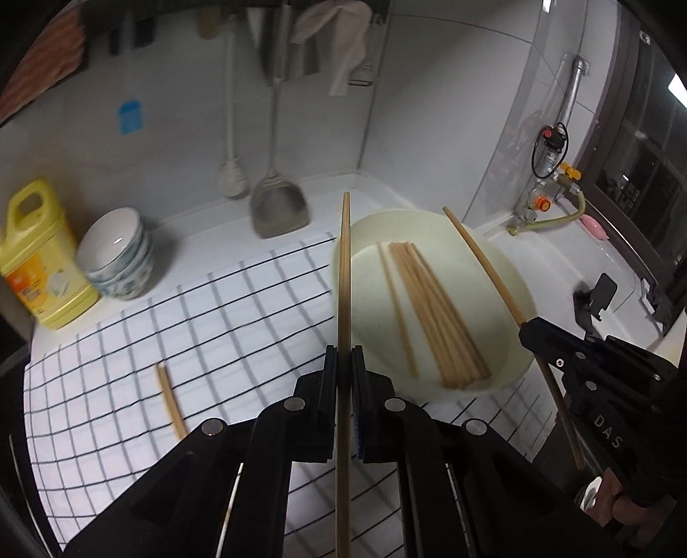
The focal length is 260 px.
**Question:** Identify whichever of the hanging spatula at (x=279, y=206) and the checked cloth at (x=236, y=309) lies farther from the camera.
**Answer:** hanging spatula

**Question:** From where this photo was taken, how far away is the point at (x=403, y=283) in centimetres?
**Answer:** 35.9

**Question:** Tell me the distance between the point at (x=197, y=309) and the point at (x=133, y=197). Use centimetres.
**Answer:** 20.9

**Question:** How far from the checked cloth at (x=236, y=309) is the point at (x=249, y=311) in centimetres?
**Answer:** 1.8

